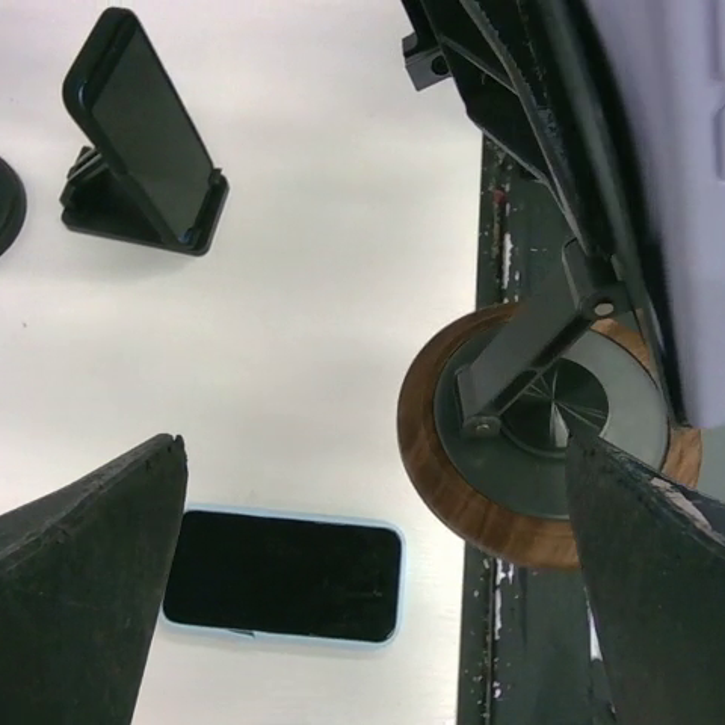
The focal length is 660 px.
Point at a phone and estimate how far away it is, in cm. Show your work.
Location: (280, 574)
Endpoints: (279, 637), (289, 515)
Size in the image = sqrt((289 - 279)**2 + (637 - 515)**2) = 122 px
Actual size ~ 7.3 cm
Distance = focal length * actual size / size in the image = 660 * 7.3 / 122 = 39.5 cm
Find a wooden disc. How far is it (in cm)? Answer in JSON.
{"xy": [529, 539], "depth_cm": 18.5}
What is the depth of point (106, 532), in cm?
10.3
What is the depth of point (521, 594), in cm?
41.8
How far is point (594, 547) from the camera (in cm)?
12.6
